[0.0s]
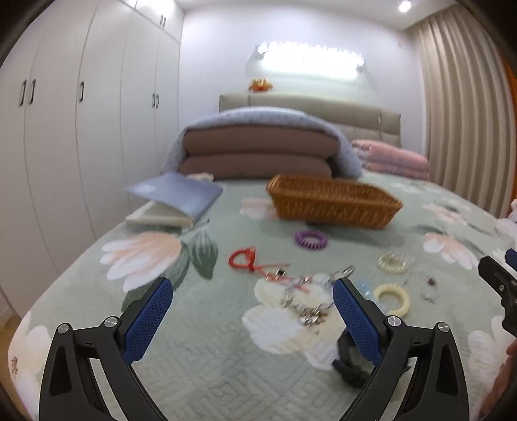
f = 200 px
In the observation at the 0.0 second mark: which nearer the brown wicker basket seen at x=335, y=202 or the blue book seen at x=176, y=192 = brown wicker basket
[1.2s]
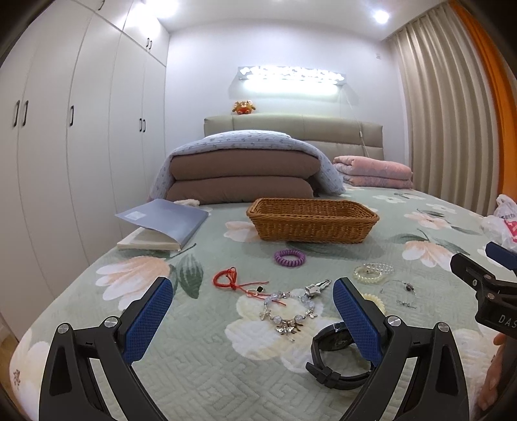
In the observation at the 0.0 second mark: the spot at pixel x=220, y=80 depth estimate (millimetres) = 1682
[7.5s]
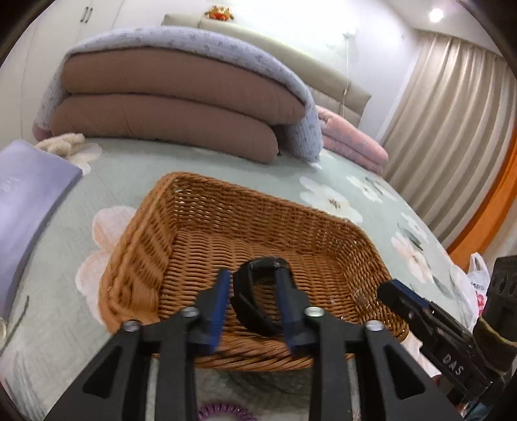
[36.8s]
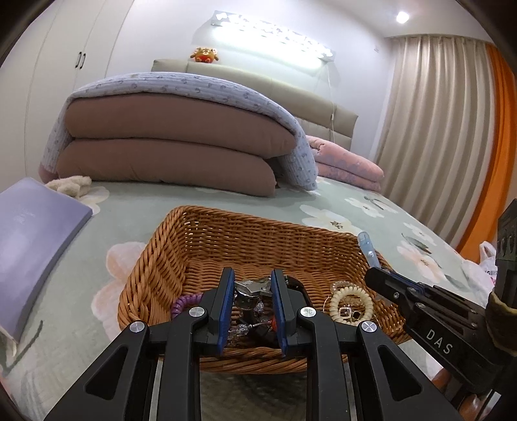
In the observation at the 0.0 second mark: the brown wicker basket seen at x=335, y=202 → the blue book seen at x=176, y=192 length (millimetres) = 351
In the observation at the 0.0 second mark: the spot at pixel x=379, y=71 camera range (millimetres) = 1417
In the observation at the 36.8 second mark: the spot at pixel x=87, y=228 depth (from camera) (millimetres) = 231
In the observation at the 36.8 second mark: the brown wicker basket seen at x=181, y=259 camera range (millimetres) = 214
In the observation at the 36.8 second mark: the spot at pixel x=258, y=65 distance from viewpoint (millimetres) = 1350
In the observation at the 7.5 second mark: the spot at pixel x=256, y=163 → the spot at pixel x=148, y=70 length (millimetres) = 345
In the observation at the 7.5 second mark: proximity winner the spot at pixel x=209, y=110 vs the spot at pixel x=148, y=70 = spot at pixel x=148, y=70
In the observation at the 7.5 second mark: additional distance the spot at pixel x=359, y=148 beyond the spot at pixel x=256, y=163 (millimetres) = 602
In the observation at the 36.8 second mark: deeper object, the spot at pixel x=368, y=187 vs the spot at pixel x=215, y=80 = spot at pixel x=368, y=187
